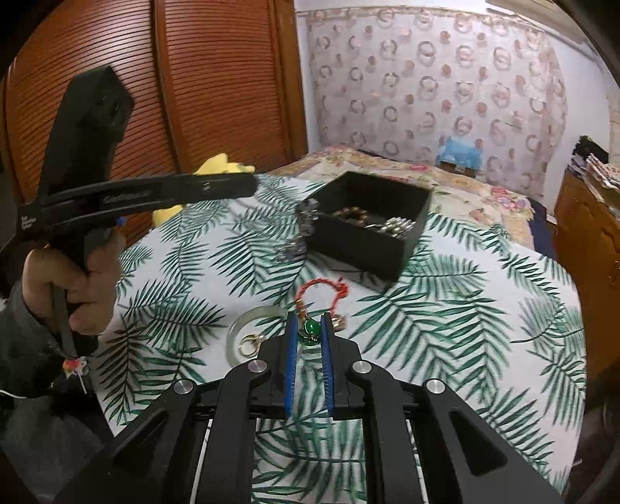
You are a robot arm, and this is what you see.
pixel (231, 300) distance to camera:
9.5 inches
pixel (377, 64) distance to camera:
56.4 inches
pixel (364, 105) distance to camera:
69.3 inches
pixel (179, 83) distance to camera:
26.5 inches
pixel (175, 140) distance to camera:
31.3 inches
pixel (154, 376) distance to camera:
6.9 inches
